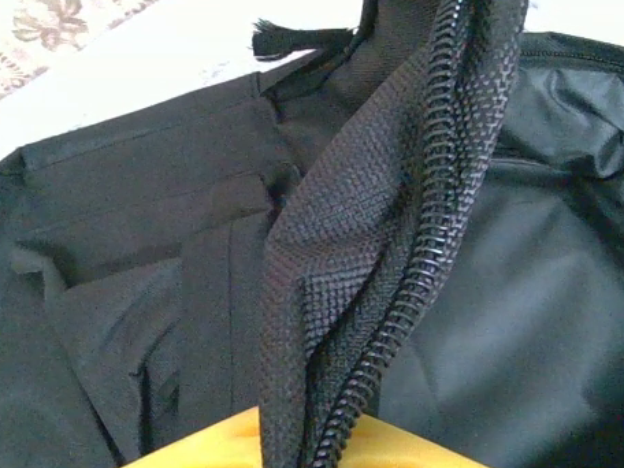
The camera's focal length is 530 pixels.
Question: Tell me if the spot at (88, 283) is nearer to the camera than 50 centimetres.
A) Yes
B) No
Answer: A

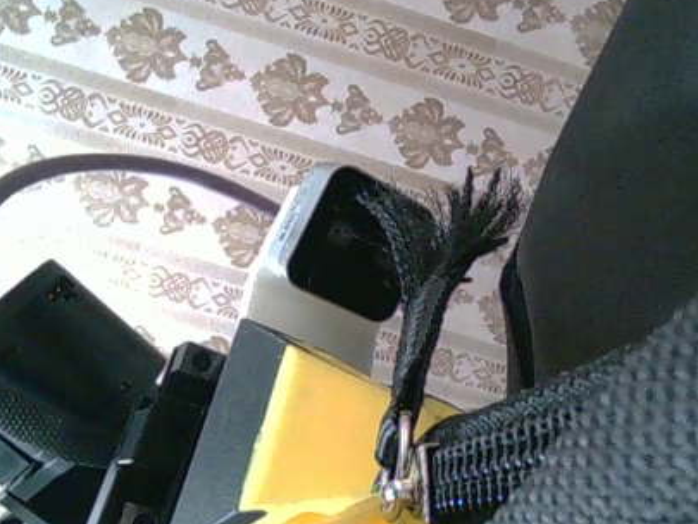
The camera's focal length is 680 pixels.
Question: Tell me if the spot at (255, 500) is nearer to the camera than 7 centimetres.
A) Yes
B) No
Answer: B

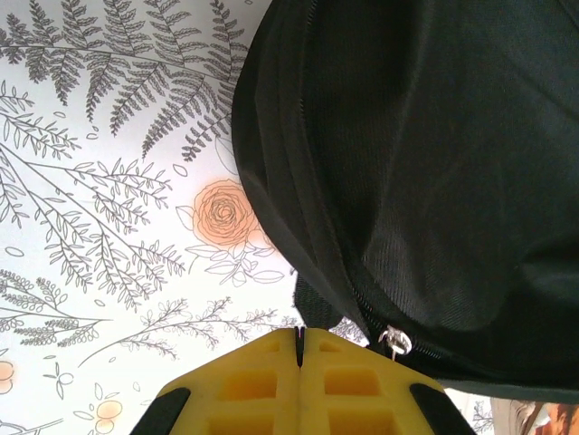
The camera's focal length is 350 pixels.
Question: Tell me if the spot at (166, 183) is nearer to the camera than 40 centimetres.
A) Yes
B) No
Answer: A

